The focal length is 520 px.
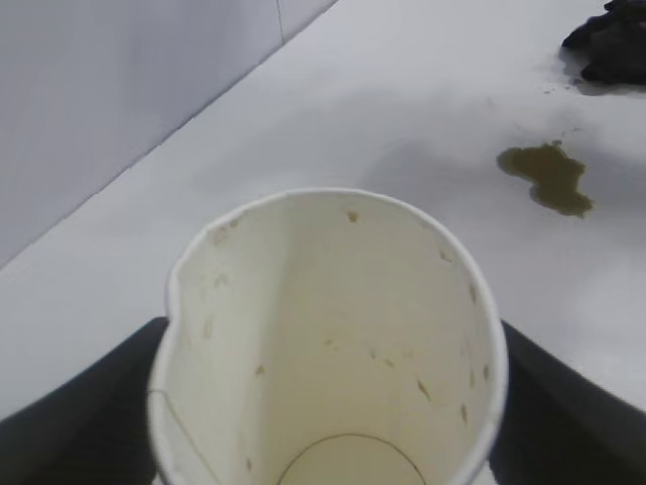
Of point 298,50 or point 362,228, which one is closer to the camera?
point 362,228

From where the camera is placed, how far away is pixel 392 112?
403 mm

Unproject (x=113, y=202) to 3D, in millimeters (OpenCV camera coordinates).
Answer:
(-152, -18, 369)

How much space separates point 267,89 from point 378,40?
4.58 inches

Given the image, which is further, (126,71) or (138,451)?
(126,71)

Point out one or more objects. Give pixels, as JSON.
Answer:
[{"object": "speckled cup", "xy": [333, 334]}]

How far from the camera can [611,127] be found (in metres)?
0.364

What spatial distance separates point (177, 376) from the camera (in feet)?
0.332

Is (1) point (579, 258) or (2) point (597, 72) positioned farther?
(2) point (597, 72)

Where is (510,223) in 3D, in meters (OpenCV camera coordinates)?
(0.109, -0.003, 0.316)

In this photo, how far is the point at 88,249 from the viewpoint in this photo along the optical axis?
34.2cm

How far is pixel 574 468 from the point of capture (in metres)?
0.076

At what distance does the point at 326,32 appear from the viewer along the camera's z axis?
1.640ft

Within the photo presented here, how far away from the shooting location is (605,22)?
15.44 inches

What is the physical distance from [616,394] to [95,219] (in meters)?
0.326

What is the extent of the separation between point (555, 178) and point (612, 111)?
0.085 metres

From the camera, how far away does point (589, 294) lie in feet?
0.915

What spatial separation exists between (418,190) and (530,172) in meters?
0.074
